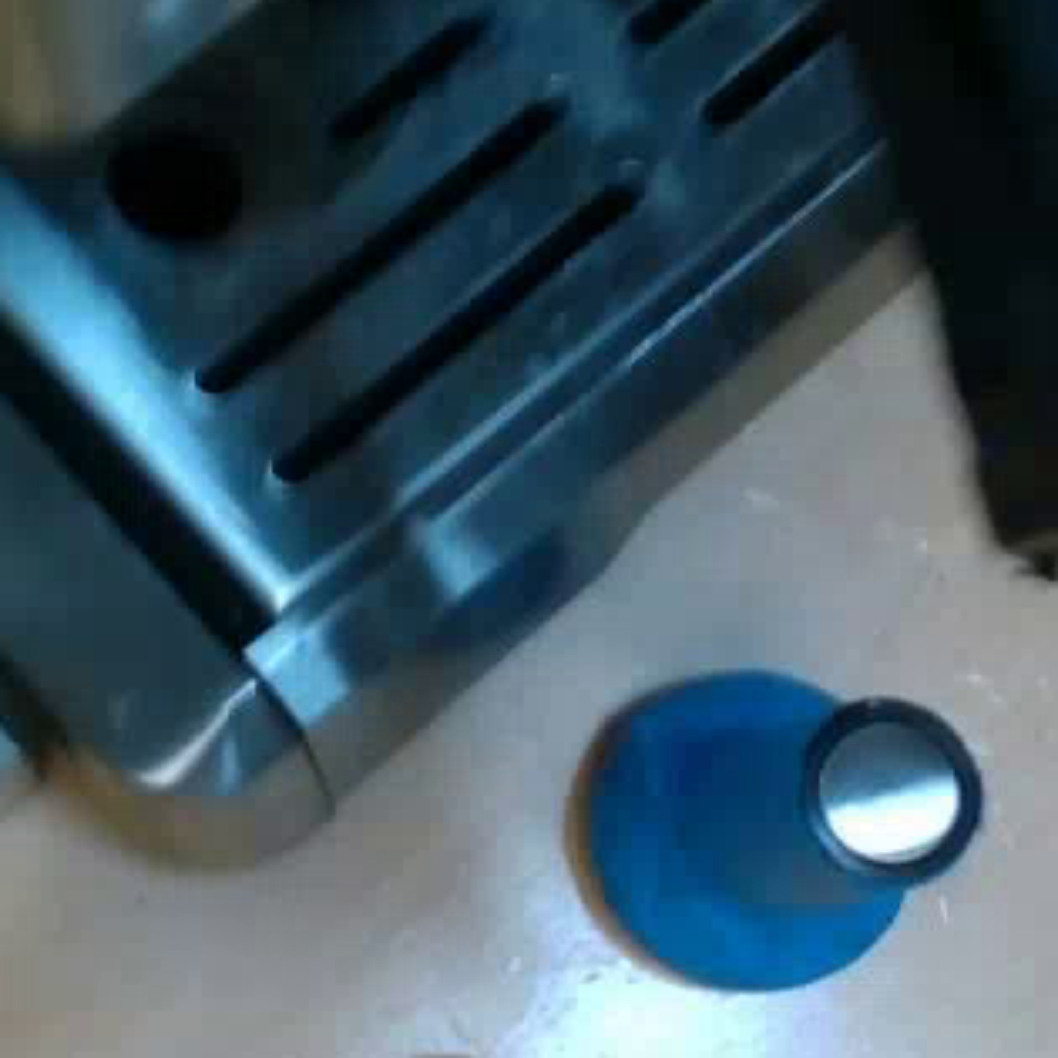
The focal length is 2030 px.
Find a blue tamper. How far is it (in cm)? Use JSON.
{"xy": [754, 841], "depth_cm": 28.0}
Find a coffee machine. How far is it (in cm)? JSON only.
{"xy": [209, 740], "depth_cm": 27.0}
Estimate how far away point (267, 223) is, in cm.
27.6
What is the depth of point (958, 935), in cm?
32.8
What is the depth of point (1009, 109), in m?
0.129
